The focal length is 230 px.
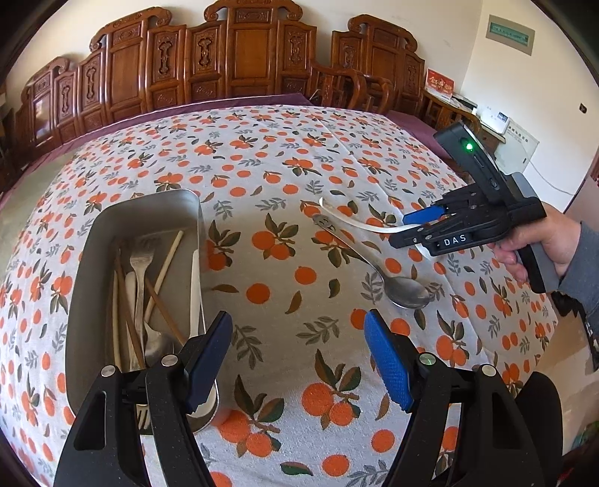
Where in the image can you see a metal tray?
[89, 240]

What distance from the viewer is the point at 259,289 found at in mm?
208

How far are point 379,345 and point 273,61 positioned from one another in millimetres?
1348

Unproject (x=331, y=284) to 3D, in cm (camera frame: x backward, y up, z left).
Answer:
(-22.0, -2.8, -3.1)

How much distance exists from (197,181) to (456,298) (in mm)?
378

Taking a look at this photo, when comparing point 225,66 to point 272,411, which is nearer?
point 272,411

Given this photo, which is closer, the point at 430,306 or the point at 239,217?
the point at 430,306

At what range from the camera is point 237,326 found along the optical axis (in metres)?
0.183

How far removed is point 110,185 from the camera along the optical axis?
0.282 metres

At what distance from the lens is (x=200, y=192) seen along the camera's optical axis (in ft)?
0.929

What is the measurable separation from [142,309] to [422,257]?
1.021 ft

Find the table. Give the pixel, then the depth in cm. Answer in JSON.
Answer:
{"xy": [262, 150], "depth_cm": 37.2}

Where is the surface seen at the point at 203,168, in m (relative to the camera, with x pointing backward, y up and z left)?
(-0.321, 0.136, 0.151)

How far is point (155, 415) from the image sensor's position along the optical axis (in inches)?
1.79

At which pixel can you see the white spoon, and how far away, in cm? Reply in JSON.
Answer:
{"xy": [356, 222], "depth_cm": 27.8}

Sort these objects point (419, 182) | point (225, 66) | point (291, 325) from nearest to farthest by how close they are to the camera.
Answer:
1. point (291, 325)
2. point (419, 182)
3. point (225, 66)

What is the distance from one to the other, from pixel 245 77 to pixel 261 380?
4.297 feet

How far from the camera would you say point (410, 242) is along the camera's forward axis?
234mm

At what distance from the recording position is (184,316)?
179 millimetres

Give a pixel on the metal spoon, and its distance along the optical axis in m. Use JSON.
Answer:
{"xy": [379, 268], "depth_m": 0.238}

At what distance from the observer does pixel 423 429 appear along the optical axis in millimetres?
43
